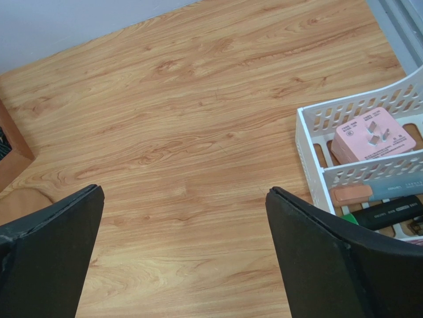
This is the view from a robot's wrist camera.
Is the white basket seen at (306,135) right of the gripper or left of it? right
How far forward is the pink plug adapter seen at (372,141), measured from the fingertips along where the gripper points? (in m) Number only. 0.142
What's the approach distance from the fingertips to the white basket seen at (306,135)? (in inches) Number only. 5.7
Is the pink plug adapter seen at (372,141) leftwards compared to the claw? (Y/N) N.
